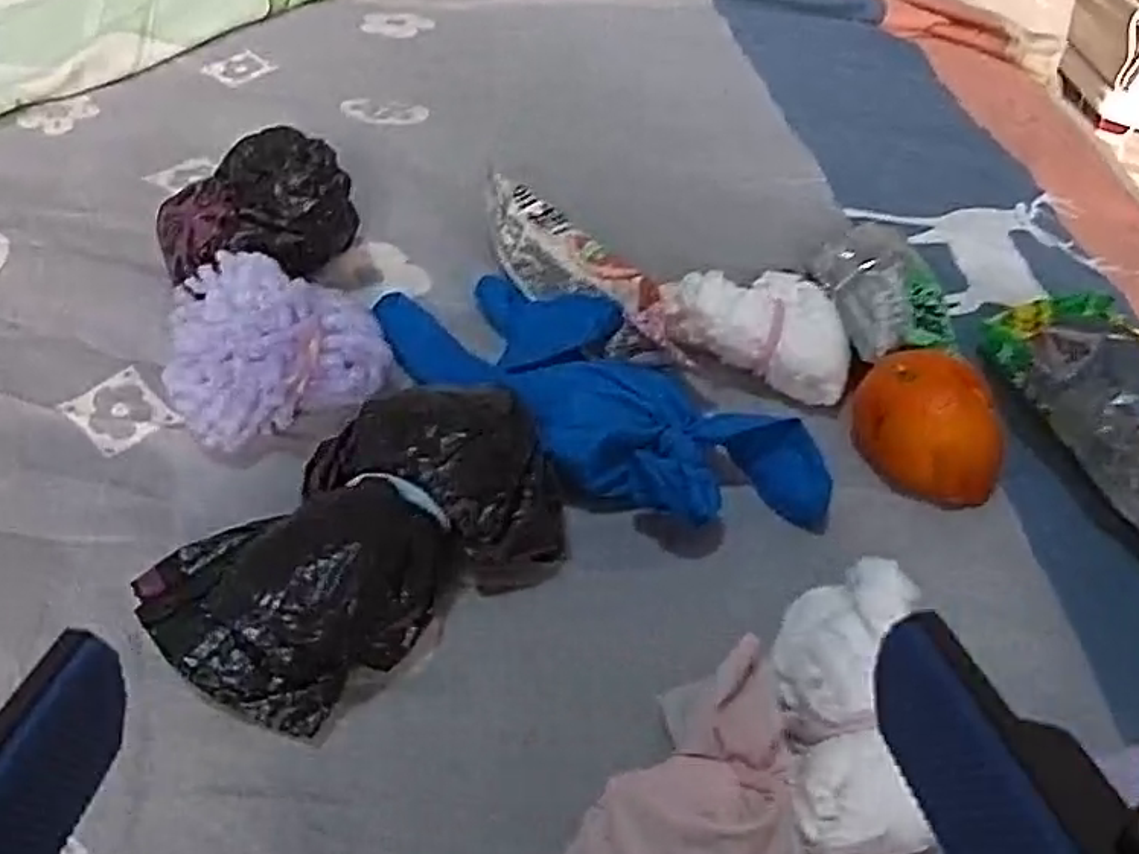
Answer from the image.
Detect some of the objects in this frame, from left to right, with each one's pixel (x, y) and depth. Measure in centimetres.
- purple yarn ball: [256, 347]; 28.2 cm
- black plastic bag: [271, 620]; 22.0 cm
- black plastic bag: [282, 194]; 33.2 cm
- white cloth bundle: [781, 329]; 33.0 cm

